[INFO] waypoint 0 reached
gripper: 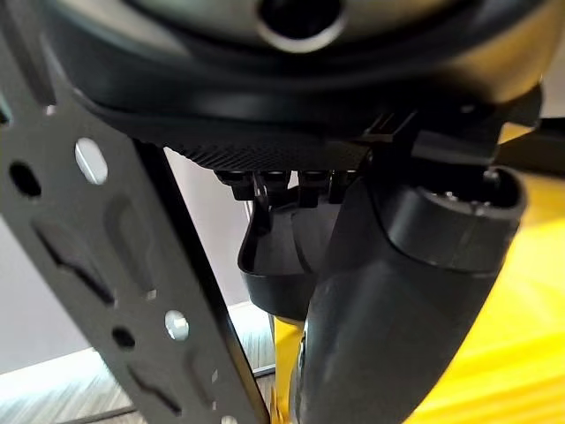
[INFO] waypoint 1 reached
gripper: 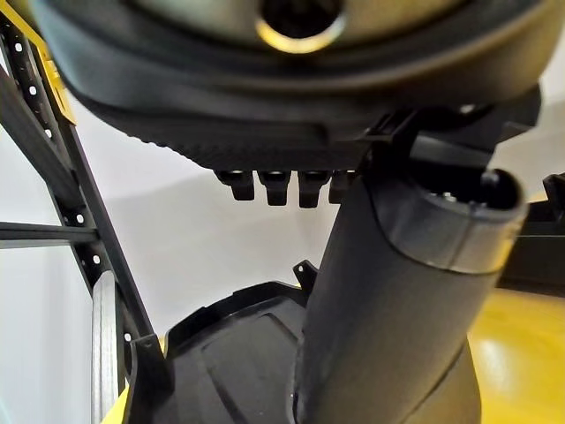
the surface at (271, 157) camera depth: 73 mm
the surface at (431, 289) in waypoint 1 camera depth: 61 mm
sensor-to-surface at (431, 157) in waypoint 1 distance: 56 mm
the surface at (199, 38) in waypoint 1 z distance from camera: 45 mm
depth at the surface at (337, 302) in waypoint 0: 75 mm
